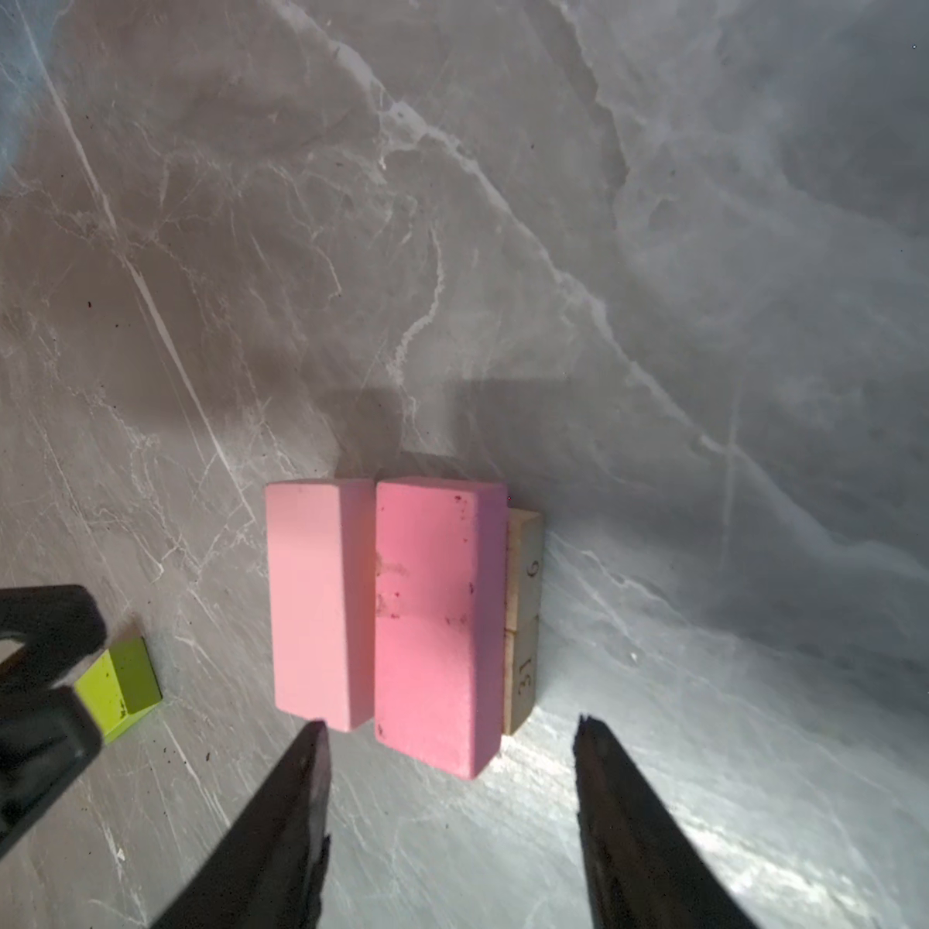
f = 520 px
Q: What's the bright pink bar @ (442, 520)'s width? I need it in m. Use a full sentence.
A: In reality, the bright pink bar @ (442, 520) is 0.031 metres wide.
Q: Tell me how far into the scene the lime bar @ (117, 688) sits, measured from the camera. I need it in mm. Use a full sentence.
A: The depth of the lime bar @ (117, 688) is 227 millimetres.
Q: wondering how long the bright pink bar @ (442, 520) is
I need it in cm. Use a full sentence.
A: In the real world, the longest dimension of the bright pink bar @ (442, 520) is about 6.2 centimetres.
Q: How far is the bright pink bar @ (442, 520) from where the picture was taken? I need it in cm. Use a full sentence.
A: The depth of the bright pink bar @ (442, 520) is 11.6 centimetres.
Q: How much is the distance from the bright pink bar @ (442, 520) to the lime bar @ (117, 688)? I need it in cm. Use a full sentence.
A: Measured in 3D, the distance from the bright pink bar @ (442, 520) to the lime bar @ (117, 688) is 20.0 centimetres.
